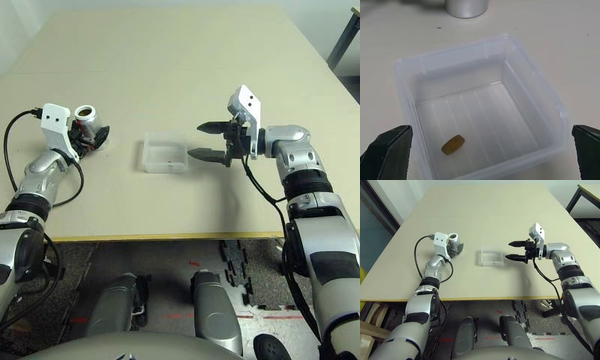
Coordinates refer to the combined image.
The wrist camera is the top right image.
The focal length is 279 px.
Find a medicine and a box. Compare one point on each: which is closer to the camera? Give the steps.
Medicine: pixel (454, 145), depth ≈ 21.5 cm
Box: pixel (481, 109), depth ≈ 24.6 cm
Compare the depths: 21.5 < 24.6
Closer: medicine
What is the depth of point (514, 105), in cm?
24.9
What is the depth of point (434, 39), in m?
0.303
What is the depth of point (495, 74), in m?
0.259
